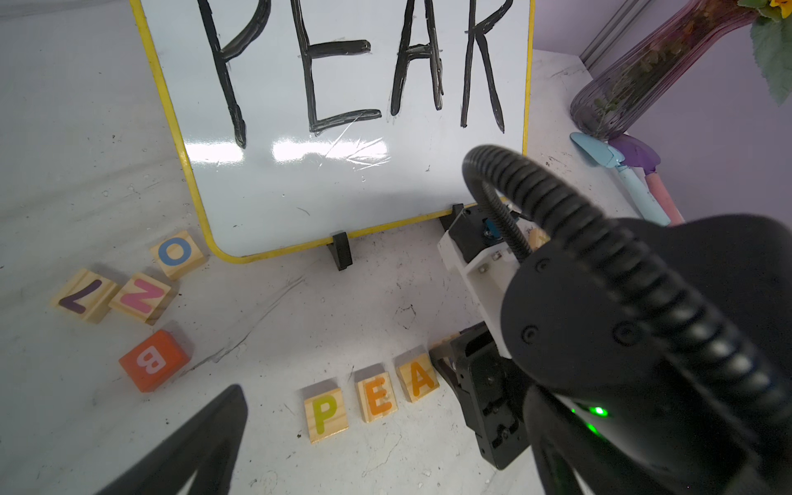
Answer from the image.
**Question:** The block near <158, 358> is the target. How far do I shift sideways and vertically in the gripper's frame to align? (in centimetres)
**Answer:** 17.1 left / 7.5 down

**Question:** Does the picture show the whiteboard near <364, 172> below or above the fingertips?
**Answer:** above

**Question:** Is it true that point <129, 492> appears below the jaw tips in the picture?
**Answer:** yes

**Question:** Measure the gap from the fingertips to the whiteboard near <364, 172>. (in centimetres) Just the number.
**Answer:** 20.7

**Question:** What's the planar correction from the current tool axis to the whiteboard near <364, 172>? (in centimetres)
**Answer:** 2.4 left / 2.5 up

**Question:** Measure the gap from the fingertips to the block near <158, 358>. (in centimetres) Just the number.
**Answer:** 20.5

